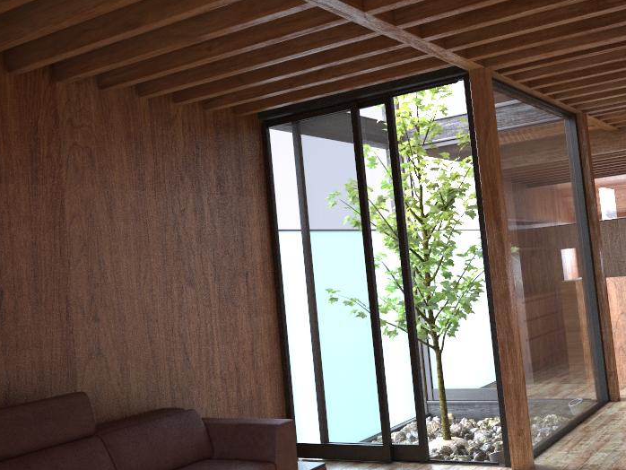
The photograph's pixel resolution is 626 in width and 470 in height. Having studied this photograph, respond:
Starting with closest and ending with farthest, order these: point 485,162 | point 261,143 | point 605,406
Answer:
point 485,162 < point 261,143 < point 605,406

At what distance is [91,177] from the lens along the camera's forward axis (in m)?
4.20

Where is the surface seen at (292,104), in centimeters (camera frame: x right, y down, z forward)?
(-13, -87, 529)

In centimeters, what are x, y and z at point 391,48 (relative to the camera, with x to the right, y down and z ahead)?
(40, -94, 399)

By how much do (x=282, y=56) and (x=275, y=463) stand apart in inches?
79.8

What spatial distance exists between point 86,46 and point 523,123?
9.68 ft

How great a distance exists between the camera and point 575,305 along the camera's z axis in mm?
5773

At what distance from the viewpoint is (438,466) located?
4.71 metres

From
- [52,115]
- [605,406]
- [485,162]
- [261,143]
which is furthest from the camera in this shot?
[605,406]

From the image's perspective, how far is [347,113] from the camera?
5092 mm

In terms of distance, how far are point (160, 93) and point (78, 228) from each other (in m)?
0.92

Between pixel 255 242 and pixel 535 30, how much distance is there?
2.30 m

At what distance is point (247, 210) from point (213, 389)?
1.19 metres

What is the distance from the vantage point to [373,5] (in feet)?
11.1

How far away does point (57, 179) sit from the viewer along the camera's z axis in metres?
4.03

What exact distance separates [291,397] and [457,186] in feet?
7.04

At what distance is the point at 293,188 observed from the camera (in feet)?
17.5

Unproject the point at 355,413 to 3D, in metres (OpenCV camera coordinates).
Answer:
(0.27, 1.13, 5.07)

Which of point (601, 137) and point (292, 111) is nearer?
point (292, 111)

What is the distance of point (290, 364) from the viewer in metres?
5.36

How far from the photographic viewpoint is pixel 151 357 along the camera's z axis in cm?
442

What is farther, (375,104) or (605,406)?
(605,406)

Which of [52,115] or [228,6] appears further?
[52,115]
